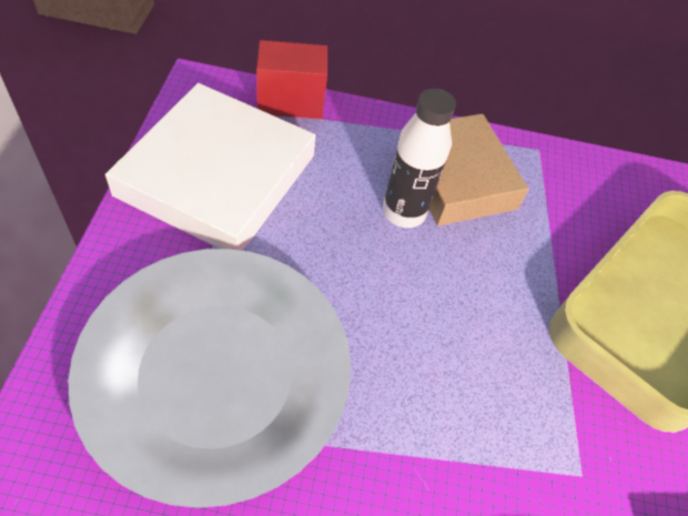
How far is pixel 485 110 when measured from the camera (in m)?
1.98

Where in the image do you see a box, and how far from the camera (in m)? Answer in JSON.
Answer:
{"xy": [213, 168], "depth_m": 0.570}

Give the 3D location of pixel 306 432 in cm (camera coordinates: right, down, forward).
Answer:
(-2.8, 13.0, 45.7)

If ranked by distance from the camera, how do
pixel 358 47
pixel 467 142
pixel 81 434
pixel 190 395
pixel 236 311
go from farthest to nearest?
pixel 358 47
pixel 467 142
pixel 236 311
pixel 190 395
pixel 81 434

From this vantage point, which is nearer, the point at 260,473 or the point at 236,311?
the point at 260,473

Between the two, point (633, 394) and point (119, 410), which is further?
point (633, 394)

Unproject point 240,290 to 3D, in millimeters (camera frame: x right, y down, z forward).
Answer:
(-89, 28, 527)

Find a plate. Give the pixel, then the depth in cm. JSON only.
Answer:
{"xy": [209, 377], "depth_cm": 48.6}

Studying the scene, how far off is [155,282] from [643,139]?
6.207 ft

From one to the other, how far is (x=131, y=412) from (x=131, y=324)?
0.07 meters

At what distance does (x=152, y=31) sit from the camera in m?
2.02

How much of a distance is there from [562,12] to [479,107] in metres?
0.69

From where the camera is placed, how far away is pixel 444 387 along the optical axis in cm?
50.7

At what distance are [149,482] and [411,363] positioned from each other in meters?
0.22

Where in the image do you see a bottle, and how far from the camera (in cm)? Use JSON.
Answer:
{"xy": [420, 159], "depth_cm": 51.8}

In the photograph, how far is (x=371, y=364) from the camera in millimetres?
512

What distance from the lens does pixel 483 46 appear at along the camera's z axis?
2166 millimetres

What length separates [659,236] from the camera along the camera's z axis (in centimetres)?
62.0

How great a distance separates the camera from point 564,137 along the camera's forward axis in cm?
194.8

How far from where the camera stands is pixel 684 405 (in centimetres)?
51.8
